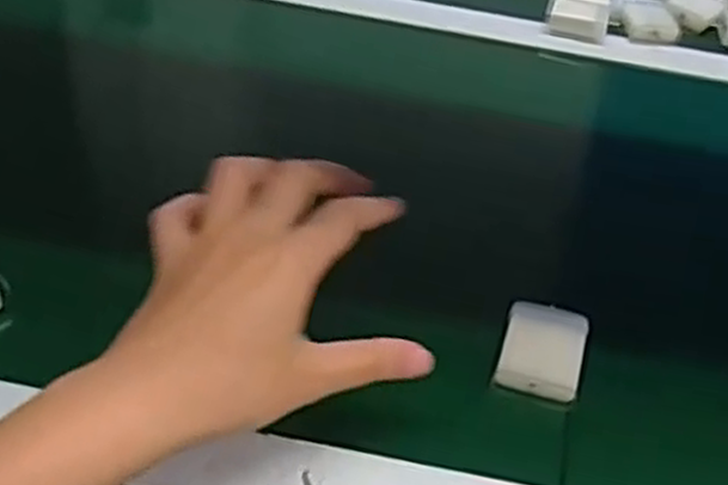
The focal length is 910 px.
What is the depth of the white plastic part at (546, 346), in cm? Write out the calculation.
Endpoints: (555, 307), (531, 395)
True size: about 4.7 cm
Apparent size = sqrt((555 - 531)^2 + (395 - 307)^2) = 91 px
Distance = focal length * true size / apparent size = 910 * 4.7 / 91 = 47.0 cm
